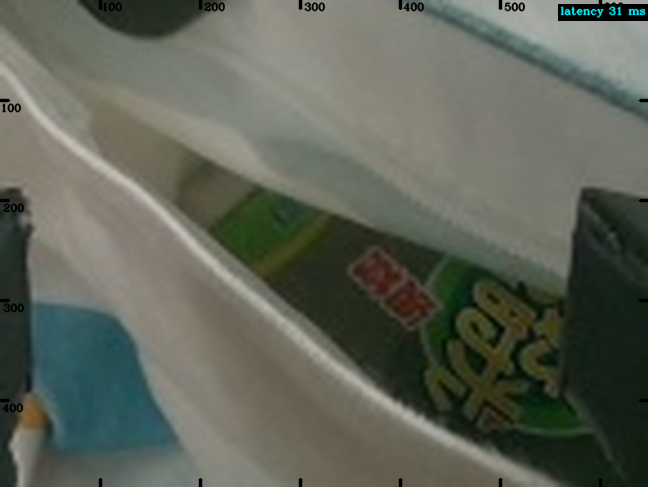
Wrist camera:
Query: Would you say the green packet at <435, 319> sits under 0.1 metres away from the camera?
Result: Nope.
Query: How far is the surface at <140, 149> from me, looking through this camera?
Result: 0.219 metres.
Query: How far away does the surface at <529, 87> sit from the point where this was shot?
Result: 0.142 metres.
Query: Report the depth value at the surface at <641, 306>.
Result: 0.090 metres.
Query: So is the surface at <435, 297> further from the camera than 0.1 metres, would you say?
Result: Yep.
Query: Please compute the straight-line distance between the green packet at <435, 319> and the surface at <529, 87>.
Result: 0.085 metres.
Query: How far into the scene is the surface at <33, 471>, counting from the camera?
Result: 0.207 metres.
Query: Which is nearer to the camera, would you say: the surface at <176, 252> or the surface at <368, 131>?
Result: The surface at <176, 252>.
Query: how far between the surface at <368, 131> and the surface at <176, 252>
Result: 0.047 metres.
